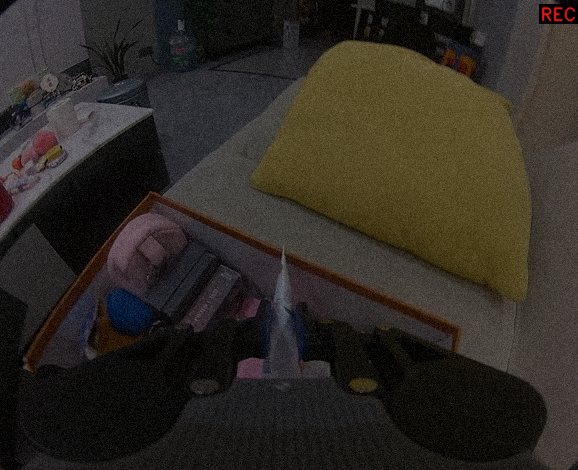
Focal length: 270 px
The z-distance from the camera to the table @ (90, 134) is 58.4 cm.
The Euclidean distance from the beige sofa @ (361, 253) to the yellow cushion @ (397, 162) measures 12.9 cm.
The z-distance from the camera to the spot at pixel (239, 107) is 164.9 cm.
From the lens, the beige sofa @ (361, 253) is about 34.5 cm away.
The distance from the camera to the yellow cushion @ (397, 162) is 30.9 cm.
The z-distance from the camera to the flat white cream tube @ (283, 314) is 12.3 cm.
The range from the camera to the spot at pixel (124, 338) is 19.2 cm.
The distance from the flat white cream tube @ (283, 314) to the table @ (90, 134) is 83.1 cm.
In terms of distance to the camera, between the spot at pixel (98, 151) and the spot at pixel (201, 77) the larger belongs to the spot at pixel (201, 77).
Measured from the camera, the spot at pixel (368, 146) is 32.3 cm away.
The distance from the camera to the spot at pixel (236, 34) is 256.1 cm.
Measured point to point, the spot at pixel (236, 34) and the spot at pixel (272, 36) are 82.7 cm apart.
